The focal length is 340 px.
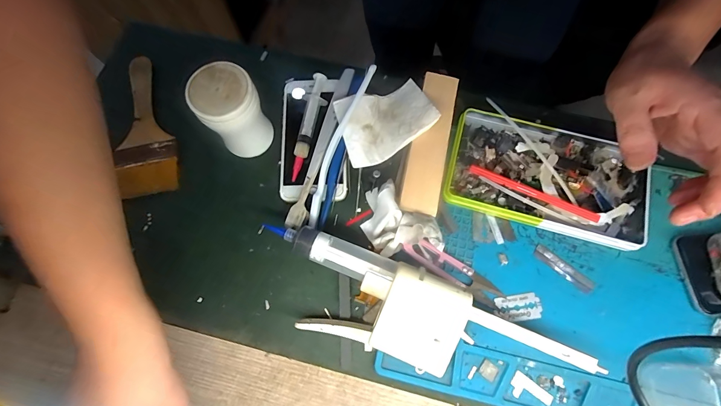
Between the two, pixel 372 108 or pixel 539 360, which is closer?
pixel 539 360

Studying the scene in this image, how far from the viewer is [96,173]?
0.193 metres

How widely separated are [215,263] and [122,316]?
0.131 m

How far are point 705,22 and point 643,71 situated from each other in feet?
0.297

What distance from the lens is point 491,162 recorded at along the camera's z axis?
336 mm

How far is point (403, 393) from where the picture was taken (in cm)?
28.8

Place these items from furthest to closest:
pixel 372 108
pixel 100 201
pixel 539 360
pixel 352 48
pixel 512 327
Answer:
pixel 352 48 > pixel 372 108 > pixel 539 360 > pixel 512 327 > pixel 100 201

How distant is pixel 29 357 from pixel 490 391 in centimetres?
39.7

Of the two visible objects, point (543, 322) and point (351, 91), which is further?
point (351, 91)

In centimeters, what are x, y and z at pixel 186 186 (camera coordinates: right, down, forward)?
(-17.4, -1.6, 34.1)

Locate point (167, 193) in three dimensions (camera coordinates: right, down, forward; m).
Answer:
(-0.190, -0.009, 0.337)

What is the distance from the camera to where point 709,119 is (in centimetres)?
22.7

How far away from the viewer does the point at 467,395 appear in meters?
0.283

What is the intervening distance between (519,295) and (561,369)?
65mm

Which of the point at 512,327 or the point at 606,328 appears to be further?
the point at 606,328

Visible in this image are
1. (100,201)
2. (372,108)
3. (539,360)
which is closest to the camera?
(100,201)

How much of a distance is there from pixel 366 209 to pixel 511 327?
0.159m

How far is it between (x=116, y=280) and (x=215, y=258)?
13.2 cm

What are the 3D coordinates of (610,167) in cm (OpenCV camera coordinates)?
(24.1, -3.4, 32.8)

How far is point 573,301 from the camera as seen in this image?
1.004 feet

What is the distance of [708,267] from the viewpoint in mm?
301

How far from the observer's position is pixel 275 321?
0.997ft

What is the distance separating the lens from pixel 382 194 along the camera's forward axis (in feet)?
1.015
